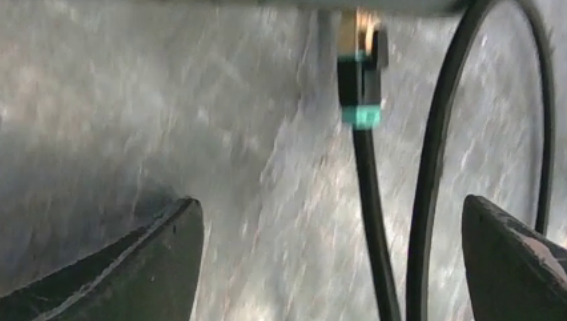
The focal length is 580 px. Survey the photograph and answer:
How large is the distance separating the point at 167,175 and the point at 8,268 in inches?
1.62

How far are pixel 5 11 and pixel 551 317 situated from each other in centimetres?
11.5

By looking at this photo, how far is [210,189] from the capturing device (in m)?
0.160

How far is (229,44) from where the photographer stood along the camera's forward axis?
0.158m

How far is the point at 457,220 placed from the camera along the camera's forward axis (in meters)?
0.256

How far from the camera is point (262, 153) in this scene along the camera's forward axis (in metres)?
0.171

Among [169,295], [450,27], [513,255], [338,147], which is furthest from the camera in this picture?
[450,27]

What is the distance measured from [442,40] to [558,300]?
6.54 inches

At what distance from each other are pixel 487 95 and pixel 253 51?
0.471 ft

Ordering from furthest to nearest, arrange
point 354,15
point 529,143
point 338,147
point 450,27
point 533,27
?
point 529,143 → point 533,27 → point 450,27 → point 338,147 → point 354,15

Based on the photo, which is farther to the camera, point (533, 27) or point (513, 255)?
point (533, 27)

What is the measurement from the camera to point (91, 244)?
5.48 inches

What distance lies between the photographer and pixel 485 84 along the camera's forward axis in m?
0.260

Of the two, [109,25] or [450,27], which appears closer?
[109,25]

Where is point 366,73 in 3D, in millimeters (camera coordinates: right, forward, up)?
(25, 171, 26)

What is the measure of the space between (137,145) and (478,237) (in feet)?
0.273

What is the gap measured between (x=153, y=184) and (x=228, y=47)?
0.137ft

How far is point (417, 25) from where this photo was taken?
0.710ft

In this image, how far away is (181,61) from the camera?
0.487 ft

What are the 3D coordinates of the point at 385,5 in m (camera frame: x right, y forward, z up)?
(0.030, 0.163, 0.045)

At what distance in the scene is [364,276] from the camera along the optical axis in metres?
0.213

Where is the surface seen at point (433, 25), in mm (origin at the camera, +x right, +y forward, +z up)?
(60, 224, 54)

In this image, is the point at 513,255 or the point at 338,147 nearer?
the point at 513,255
